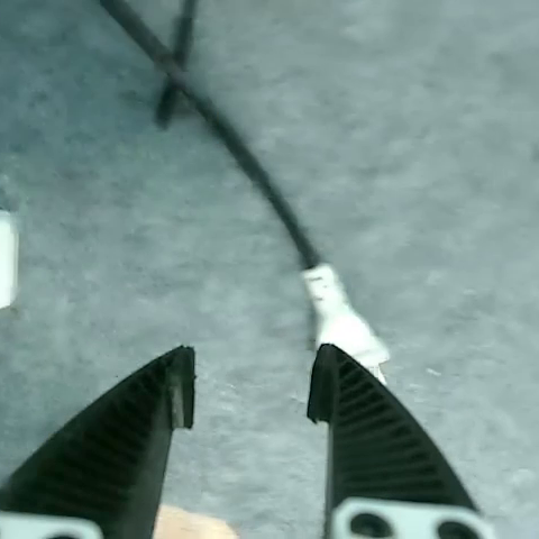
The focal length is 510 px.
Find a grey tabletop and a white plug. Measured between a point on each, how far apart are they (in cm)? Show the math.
Grey tabletop: pixel (473, 135), depth ≈ 16.7 cm
White plug: pixel (343, 317), depth ≈ 18.0 cm
Offset across the image ≈ 7.3 cm
Depth offset = 18.0 − 16.7 = 1.3 cm
Distance = √(offset across the image² + depth offset²) = √(7.3² + 1.3²) = 7.4 cm
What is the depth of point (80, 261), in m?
0.171
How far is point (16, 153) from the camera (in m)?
0.161
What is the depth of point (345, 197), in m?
0.170
